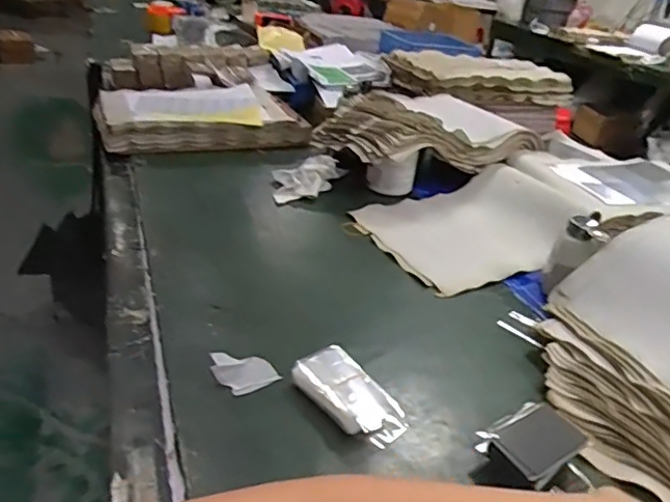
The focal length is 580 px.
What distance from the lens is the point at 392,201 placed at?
3.777 ft

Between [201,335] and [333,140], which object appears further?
[333,140]

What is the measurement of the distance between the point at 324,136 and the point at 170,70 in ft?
1.907

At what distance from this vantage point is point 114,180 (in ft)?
3.690

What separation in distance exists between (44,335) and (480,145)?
1.482 meters

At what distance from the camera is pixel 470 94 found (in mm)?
1533

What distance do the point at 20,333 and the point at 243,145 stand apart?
1108 millimetres

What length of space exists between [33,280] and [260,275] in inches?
51.90

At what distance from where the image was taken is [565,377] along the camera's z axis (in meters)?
0.694

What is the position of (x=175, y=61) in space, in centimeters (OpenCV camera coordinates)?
(-44.0, -52.3, 159.9)

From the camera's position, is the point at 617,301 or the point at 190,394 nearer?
the point at 190,394

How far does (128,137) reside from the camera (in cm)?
118.9

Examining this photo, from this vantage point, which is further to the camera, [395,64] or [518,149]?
[395,64]

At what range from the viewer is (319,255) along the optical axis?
92.5 centimetres

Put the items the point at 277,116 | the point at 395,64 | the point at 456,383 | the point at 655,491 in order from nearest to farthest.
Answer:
the point at 655,491 < the point at 456,383 < the point at 277,116 < the point at 395,64

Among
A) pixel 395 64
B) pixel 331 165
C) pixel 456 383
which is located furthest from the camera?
pixel 395 64

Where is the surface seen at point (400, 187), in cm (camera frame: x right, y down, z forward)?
(13.5, -13.0, 118.3)

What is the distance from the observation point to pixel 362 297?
2.751 feet

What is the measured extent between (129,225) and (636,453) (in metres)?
0.802

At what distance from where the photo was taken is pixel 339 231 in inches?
39.97

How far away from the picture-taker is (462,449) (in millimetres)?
608

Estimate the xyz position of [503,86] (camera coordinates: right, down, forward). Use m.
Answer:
(0.456, -0.445, 1.566)

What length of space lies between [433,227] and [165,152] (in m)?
0.578
